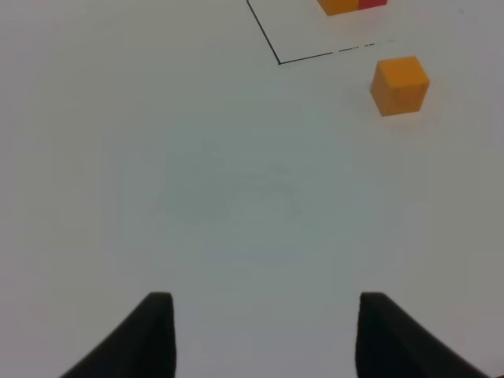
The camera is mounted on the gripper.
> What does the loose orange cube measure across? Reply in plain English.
My estimate is 2.2 in.
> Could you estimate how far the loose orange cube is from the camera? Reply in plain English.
The loose orange cube sits about 17.2 in away.
